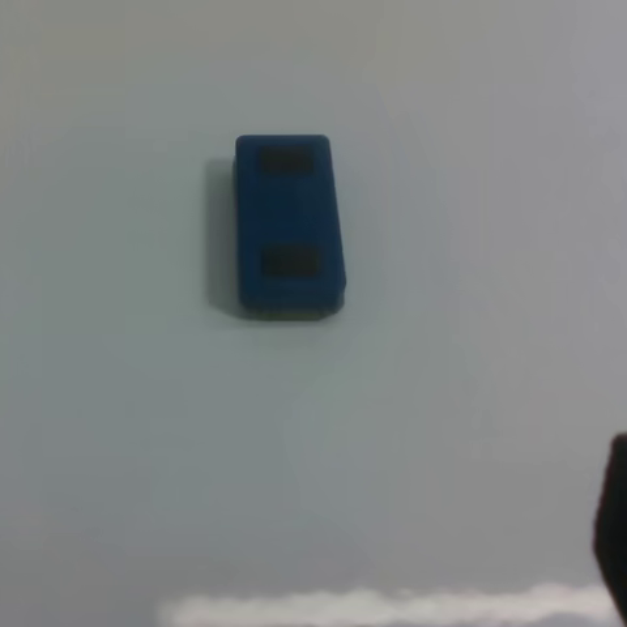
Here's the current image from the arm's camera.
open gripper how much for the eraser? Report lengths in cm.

5.5

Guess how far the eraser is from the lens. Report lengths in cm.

41.6

